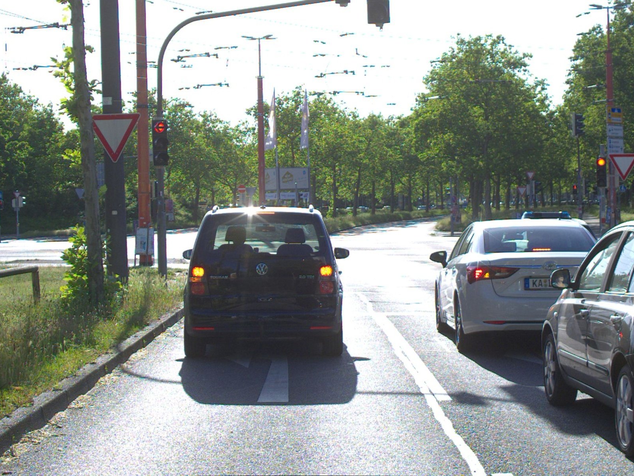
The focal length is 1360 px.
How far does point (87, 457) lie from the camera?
863 cm

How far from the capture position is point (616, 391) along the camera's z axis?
29.9ft

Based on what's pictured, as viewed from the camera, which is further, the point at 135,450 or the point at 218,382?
the point at 218,382

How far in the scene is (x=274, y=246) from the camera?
14.2 m

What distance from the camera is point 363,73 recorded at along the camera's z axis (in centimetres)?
3695

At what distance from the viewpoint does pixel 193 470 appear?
8111 millimetres

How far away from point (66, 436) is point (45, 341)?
341cm

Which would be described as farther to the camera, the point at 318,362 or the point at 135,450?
the point at 318,362

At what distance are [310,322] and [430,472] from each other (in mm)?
5979

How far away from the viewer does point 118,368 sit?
12.9m

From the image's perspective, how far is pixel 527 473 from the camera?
8.07 meters

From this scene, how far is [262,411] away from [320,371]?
2831 millimetres

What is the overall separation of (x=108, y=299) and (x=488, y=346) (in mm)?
5753

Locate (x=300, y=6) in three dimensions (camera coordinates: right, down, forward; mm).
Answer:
(-293, -3993, 23535)

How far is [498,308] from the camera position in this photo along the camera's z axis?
14344 mm

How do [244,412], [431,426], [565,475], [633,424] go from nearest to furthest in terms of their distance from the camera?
1. [565,475]
2. [633,424]
3. [431,426]
4. [244,412]

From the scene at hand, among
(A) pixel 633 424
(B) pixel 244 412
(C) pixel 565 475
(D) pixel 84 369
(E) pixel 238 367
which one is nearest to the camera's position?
(C) pixel 565 475

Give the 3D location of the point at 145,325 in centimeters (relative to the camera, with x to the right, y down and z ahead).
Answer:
(-218, 110, 1723)

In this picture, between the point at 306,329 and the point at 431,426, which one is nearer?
the point at 431,426

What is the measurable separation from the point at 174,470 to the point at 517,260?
23.1 feet

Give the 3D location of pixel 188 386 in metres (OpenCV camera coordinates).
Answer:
(-1.17, 1.34, 12.34)

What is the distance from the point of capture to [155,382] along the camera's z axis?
498 inches

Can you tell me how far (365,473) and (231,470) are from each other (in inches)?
31.6
